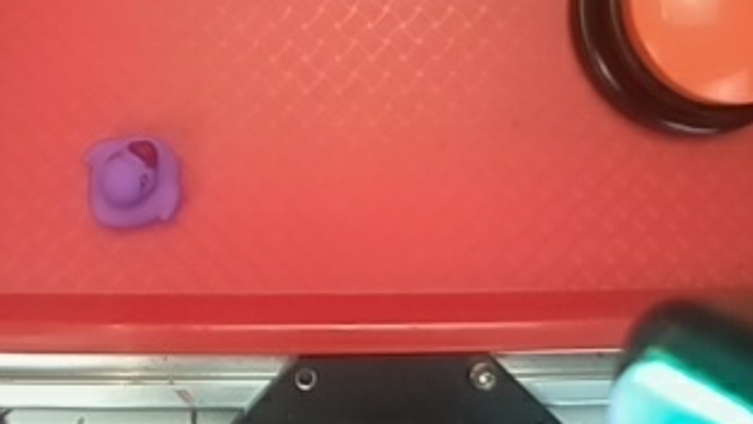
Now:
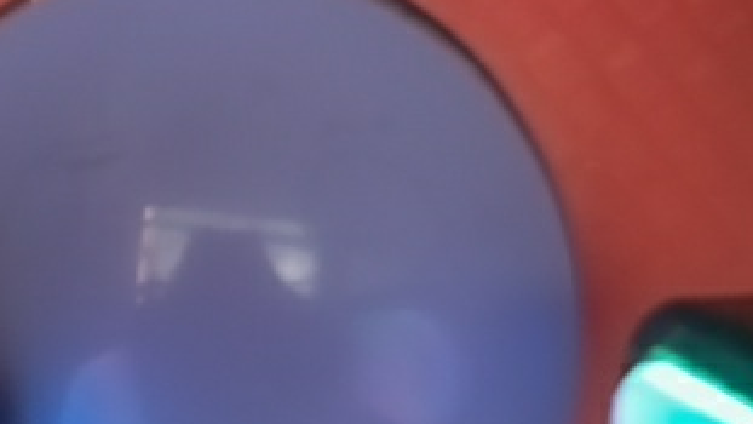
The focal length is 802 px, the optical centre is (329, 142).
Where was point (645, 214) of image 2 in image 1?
out of view
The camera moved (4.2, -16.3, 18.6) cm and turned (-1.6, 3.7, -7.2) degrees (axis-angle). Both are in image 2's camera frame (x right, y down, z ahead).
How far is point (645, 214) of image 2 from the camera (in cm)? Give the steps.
In image 1: out of view, so can't triangulate
Depth ≈ 11.1 cm
